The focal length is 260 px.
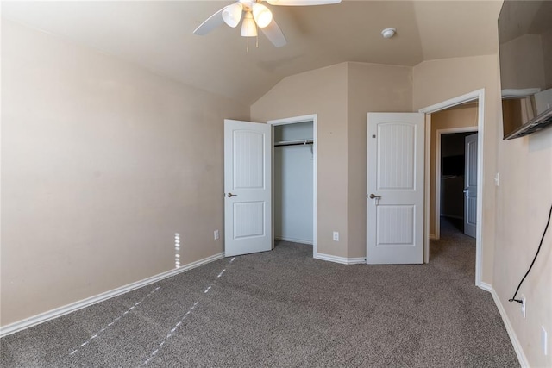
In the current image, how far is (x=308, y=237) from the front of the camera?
4438mm

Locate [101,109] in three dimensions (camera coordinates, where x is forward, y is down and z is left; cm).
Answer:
(241, -68, 161)

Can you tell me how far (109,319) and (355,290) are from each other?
2174mm

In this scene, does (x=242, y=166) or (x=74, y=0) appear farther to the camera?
(x=242, y=166)

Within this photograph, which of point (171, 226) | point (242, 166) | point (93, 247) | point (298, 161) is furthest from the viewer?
point (298, 161)

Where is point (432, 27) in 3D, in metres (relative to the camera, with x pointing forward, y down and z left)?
(2.38, -1.43, -1.43)

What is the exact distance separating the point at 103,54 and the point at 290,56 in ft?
6.35

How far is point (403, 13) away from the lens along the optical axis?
2.25m

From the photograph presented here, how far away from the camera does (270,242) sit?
4.02 meters

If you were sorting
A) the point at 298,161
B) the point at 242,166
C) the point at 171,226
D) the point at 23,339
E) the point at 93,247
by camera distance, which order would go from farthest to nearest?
the point at 298,161
the point at 242,166
the point at 171,226
the point at 93,247
the point at 23,339

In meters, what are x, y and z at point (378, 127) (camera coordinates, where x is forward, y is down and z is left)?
(3.25, -0.71, -1.27)

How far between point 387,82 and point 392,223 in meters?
1.80

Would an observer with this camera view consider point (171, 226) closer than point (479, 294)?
No

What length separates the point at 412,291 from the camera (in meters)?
2.52

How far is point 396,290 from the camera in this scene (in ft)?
8.41

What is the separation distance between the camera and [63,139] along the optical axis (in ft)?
7.13

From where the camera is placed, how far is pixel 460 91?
2.79 m

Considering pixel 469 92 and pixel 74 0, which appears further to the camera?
pixel 469 92

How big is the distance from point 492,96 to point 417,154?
0.94 m

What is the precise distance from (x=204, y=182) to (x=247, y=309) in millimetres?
1771

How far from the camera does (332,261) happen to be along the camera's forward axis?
11.3 ft

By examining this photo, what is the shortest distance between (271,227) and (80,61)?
9.75 ft

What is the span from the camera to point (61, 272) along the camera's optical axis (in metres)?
2.18
